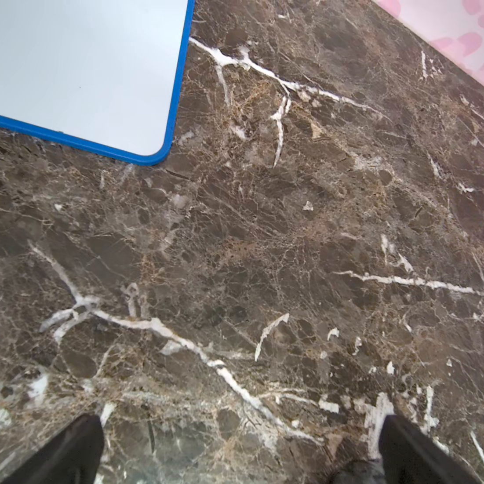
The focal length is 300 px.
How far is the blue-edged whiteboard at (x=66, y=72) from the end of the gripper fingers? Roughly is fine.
239 mm in a straight line.
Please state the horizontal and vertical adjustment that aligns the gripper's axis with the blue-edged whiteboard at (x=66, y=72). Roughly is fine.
Go 120 mm left and 106 mm up.
